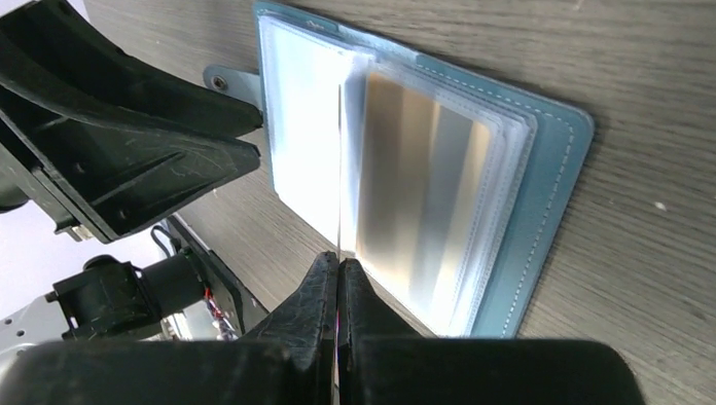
How far does the spot at (660, 36) lie from the point of view of this shot? (in millimetres) Roughly is fine.
94 mm
How far does the spot at (413, 25) lie from the point of view of this shot? (in millimetres) Roughly is fine.
146 mm
How far does the spot at (517, 268) lie from the point of view of this shot? (in millimetres) Roughly is fine.
140 mm
How far does the spot at (571, 130) lie from the point of view of this shot? (in millimetres) Roughly is fine.
110 mm
